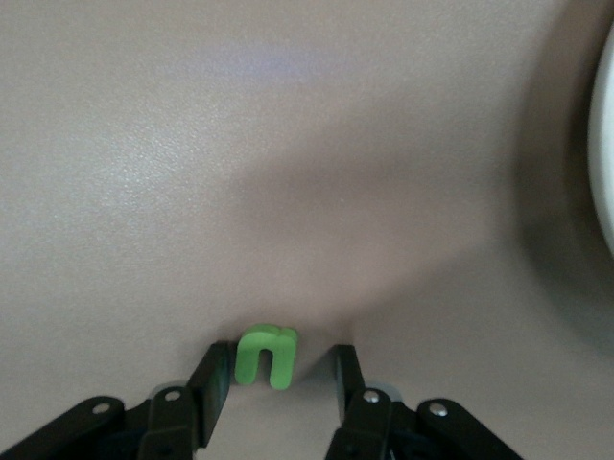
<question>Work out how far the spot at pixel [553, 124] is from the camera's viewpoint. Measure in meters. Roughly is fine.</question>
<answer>About 0.14 m.</answer>
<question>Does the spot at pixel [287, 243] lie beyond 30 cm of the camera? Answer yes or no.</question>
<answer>No.</answer>
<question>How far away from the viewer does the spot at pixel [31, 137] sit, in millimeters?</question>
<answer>About 143 mm.</answer>
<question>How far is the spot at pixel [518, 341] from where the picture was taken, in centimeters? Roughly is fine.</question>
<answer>About 15 cm.</answer>
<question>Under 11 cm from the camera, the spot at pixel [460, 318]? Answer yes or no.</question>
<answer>No.</answer>
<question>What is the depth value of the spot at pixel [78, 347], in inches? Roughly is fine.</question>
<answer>About 6 in.</answer>
